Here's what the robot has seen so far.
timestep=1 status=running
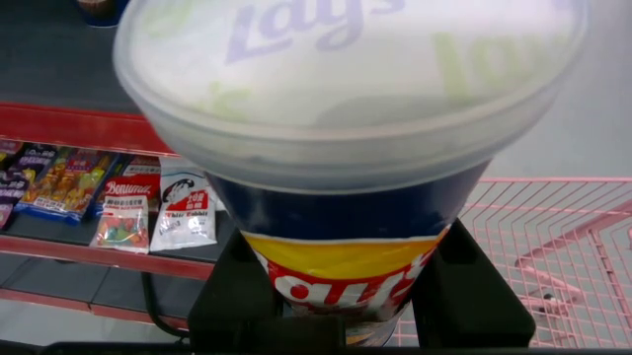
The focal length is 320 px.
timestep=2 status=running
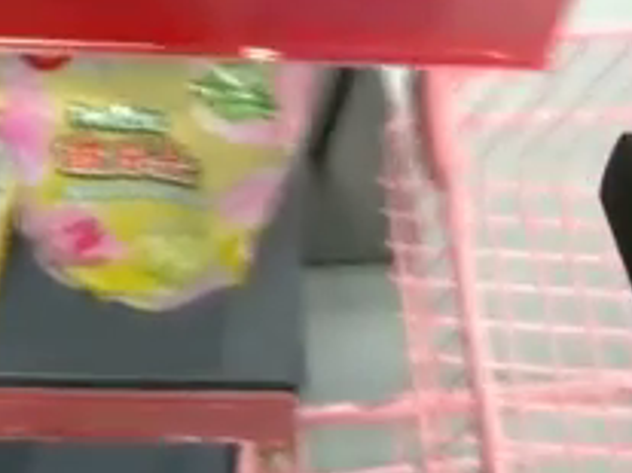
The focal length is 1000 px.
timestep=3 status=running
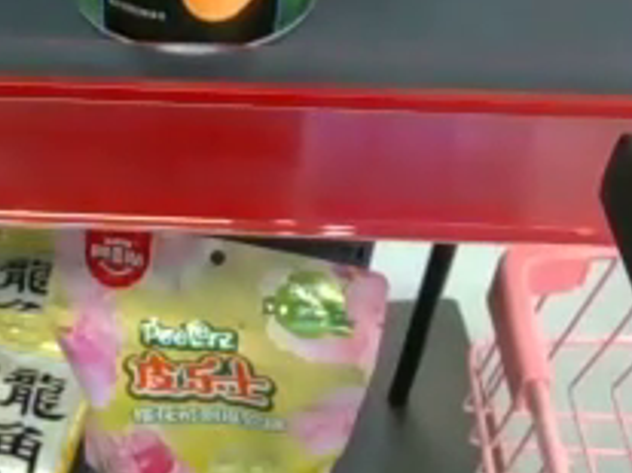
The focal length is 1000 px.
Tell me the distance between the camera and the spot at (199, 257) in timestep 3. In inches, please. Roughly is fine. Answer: 20 inches.
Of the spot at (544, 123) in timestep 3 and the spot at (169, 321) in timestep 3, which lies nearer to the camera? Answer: The spot at (544, 123) in timestep 3.
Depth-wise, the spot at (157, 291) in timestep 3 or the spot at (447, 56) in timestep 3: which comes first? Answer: The spot at (447, 56) in timestep 3.
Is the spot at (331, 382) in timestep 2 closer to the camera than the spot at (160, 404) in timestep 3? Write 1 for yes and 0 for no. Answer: 0
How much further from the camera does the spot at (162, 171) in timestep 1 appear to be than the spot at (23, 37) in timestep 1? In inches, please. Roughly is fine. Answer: 13 inches.
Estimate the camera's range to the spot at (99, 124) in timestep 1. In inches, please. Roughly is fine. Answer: 12 inches.
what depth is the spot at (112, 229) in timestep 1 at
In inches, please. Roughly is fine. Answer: 27 inches.
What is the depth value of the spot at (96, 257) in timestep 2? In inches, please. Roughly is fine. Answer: 23 inches.
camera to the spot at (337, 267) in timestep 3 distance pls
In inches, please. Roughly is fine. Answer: 20 inches.
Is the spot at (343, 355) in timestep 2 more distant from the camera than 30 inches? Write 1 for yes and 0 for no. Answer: 1
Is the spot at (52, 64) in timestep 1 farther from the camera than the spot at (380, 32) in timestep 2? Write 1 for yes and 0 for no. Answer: 1
